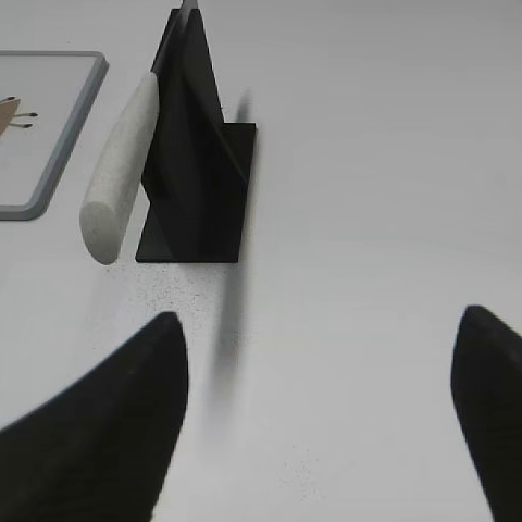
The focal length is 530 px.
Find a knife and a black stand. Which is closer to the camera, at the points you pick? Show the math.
Knife: at (125, 164), depth ≈ 27.7 cm
Black stand: at (197, 151), depth ≈ 39.9 cm
Comparison: 27.7 < 39.9
Closer to the camera: knife
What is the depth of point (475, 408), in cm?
10.4
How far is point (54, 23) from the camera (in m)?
0.606
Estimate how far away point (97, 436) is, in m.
0.076
